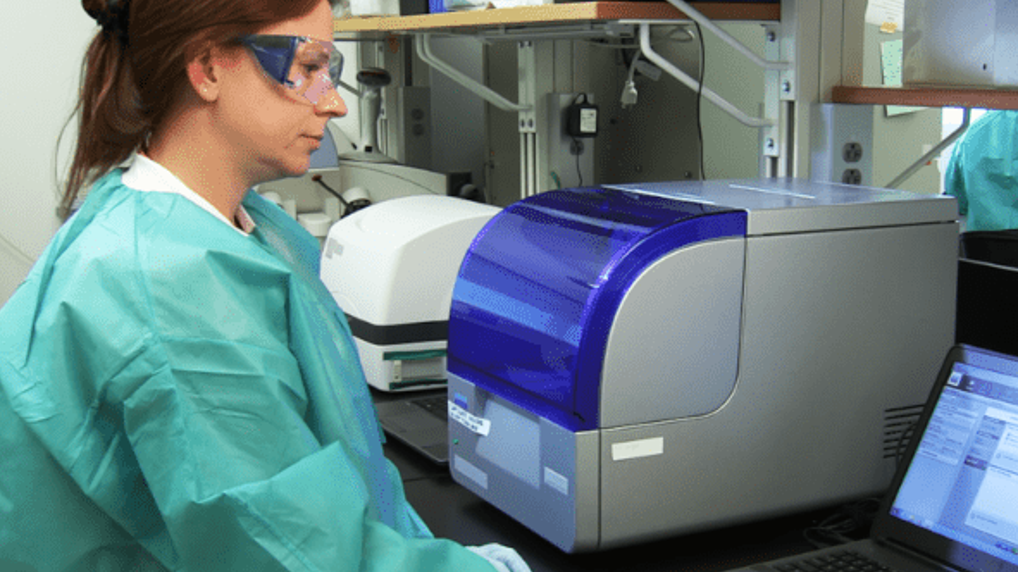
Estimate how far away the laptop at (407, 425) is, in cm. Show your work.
Edge pixels: (440, 391), (440, 467)
Actual span ≈ 12.4 cm
Apparent span = 467 − 391 = 76 px
Focal length ≈ 1170 px
Distance = focal length × actual span ÷ apparent span = 1170 × 12.4 ÷ 76 = 190.9 cm
